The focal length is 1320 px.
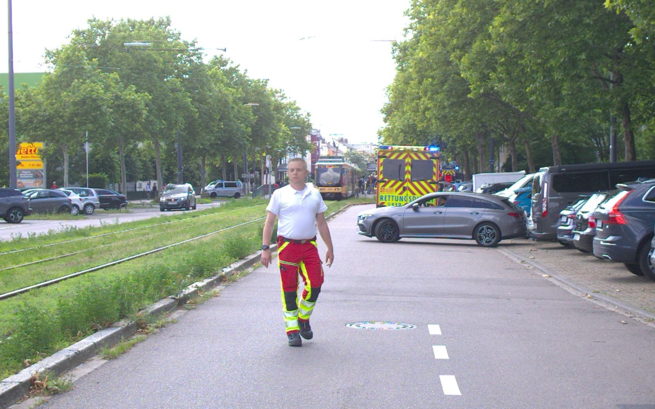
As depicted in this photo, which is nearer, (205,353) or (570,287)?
(205,353)

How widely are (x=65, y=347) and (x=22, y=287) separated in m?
8.40

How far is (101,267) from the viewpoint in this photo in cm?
2379

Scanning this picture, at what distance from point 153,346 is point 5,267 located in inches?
472

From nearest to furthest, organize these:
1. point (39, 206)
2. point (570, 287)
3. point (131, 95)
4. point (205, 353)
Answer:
point (205, 353) → point (570, 287) → point (39, 206) → point (131, 95)

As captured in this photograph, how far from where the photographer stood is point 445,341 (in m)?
12.9

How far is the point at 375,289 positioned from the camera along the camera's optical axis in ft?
62.8

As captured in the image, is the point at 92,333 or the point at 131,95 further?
the point at 131,95

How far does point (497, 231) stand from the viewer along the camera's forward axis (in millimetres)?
35015

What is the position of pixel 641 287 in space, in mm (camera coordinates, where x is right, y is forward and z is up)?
(4699, 19760, -1243)

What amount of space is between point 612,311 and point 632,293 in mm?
2776

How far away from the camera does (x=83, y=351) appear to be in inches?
430

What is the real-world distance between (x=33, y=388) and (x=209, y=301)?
24.6 feet

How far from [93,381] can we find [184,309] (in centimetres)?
563

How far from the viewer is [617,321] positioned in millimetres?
15209

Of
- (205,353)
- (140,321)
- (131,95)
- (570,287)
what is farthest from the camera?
(131,95)

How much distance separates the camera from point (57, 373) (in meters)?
9.51

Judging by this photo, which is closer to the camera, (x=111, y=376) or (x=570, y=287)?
(x=111, y=376)

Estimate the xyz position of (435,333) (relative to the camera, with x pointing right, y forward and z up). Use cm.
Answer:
(112, 1366, -133)

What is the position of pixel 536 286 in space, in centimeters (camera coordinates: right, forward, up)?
(323, 2044, -127)

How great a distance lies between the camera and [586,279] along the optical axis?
71.4 feet

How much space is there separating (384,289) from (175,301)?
4.51 m

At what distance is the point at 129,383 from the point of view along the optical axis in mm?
9886
